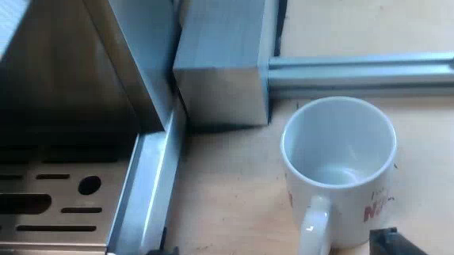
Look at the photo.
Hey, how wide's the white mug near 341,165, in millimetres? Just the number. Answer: 74
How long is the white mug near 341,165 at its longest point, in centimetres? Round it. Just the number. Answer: 12
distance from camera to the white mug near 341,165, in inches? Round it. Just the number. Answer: 16
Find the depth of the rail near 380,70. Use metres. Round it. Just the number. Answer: 0.46
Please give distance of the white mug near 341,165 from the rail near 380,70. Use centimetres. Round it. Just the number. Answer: 11
